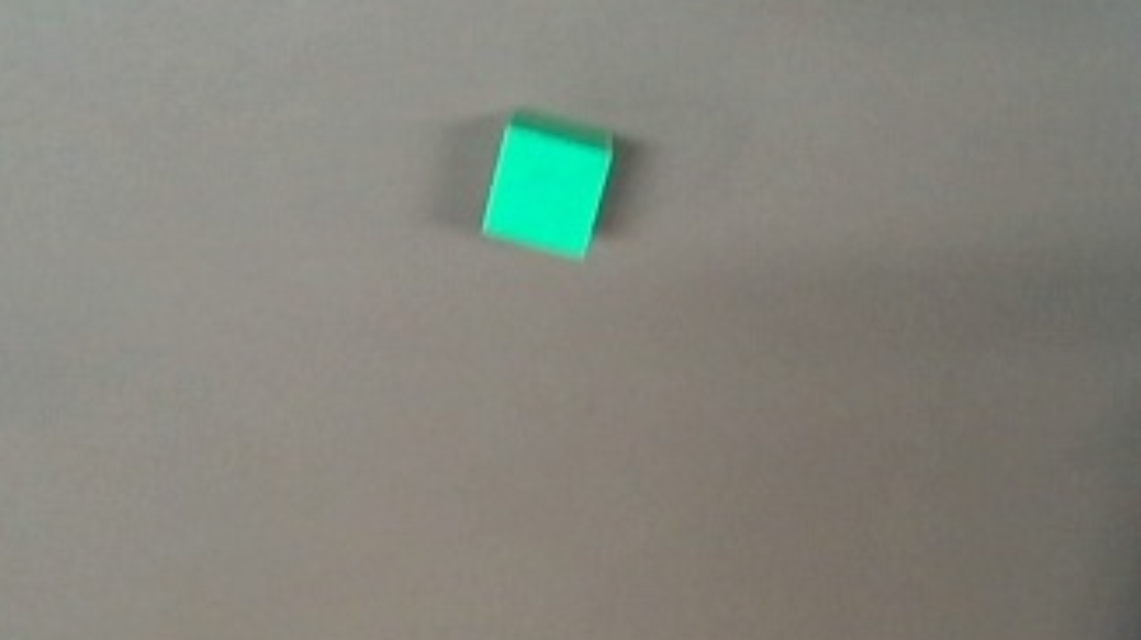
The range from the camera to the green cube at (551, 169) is 43.4 cm.
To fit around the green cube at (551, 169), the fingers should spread 3.4 cm.
